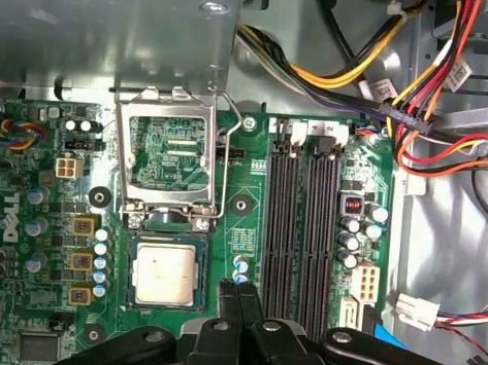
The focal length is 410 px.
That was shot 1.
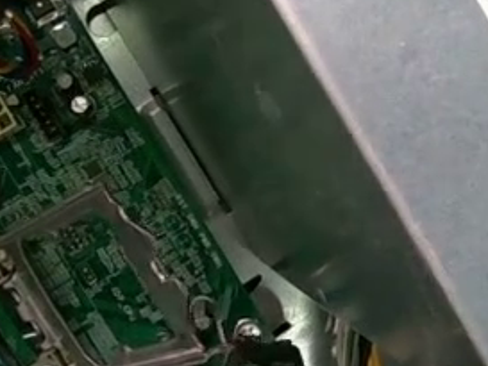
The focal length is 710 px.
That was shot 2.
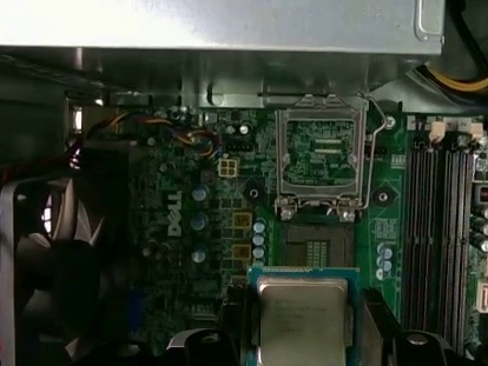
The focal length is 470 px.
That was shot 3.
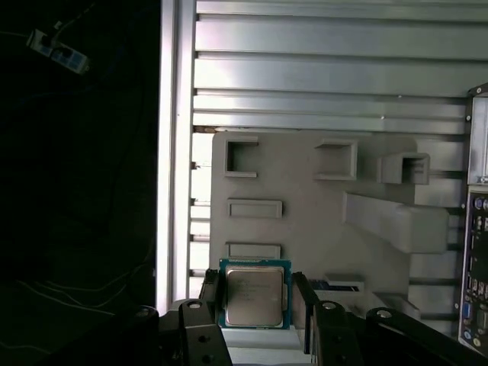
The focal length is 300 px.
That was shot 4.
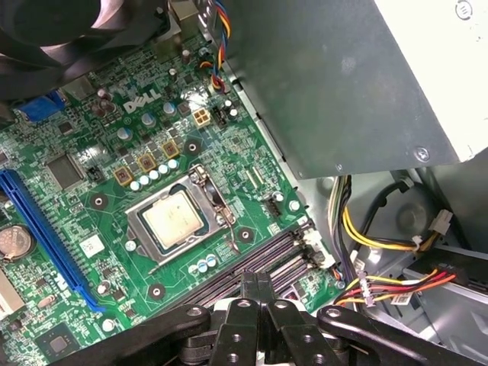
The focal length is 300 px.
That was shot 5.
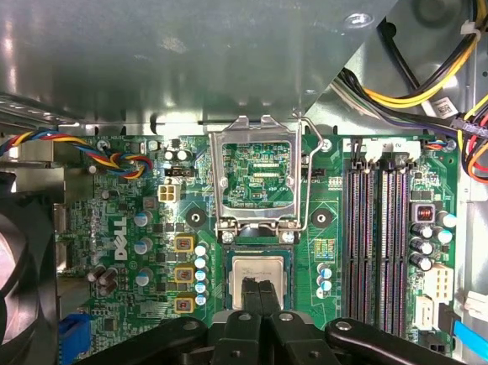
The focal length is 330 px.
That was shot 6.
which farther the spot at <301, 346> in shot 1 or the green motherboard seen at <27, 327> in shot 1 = green motherboard seen at <27, 327> in shot 1
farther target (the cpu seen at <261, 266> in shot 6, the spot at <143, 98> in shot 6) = cpu seen at <261, 266> in shot 6
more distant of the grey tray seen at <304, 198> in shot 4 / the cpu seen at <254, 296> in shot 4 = grey tray
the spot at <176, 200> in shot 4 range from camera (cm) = 33.4
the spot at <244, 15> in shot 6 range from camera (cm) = 6.7
